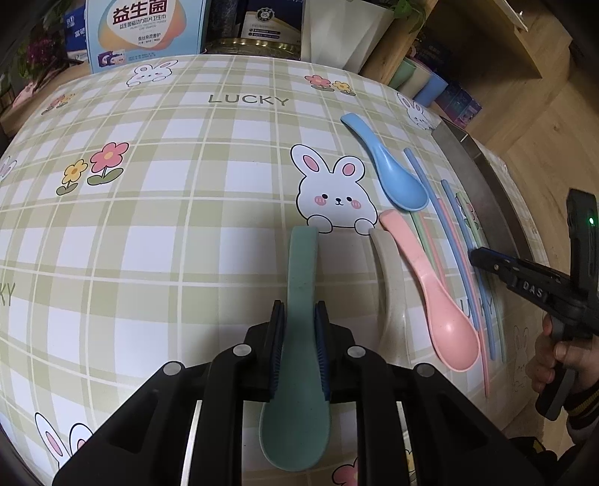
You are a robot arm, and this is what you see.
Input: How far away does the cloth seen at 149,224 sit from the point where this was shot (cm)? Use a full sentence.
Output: The cloth seen at 149,224 has a depth from the camera of 13.0 cm.
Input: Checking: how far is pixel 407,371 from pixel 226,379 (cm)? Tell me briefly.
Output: The distance of pixel 407,371 from pixel 226,379 is about 6.1 cm.
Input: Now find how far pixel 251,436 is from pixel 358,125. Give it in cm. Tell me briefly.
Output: Straight-line distance, pixel 358,125 to pixel 251,436: 28.1 cm.
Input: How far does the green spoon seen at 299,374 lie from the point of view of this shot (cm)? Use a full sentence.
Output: By my estimate, the green spoon seen at 299,374 is 9.0 cm from the camera.
